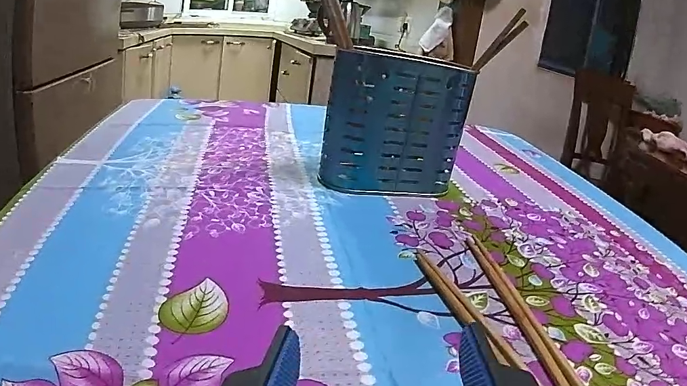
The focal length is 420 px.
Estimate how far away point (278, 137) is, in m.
0.55
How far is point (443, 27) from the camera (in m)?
1.57
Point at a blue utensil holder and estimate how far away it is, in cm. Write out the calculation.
Position in the image: (396, 112)
Edges: (326, 114), (461, 136)
Size in pixels = √((461 - 326)² + (136 - 114)²) = 137 px
Physical size ≈ 14.1 cm
Depth = focal length · physical size / size in pixels = 420 · 14.1 / 137 = 43.2 cm
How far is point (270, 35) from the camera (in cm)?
272.2
